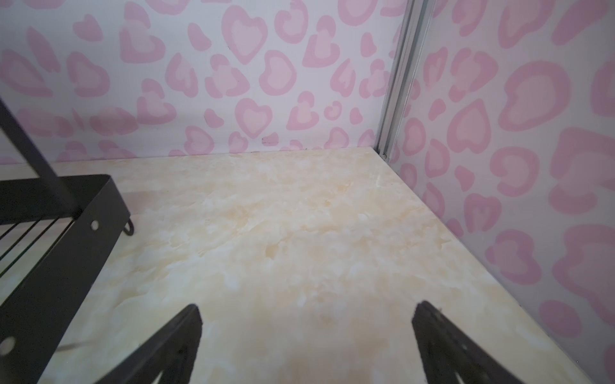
**Question:** how much behind pixel (468,368) is pixel (69,40)
**Answer:** Close to 26.6cm.

**Question:** What's the distance from my viewpoint to pixel (336,43)?
**Answer:** About 39.8cm.

**Question:** Give me the range from the camera to pixel (315,196).
**Answer:** Looks like 33.7cm.

**Question:** How far is pixel (394,258) from me, looking through this camera?
**Answer:** I'd estimate 25.3cm.

**Question:** camera to pixel (67,277) distance pls
**Answer:** Approximately 17.1cm.

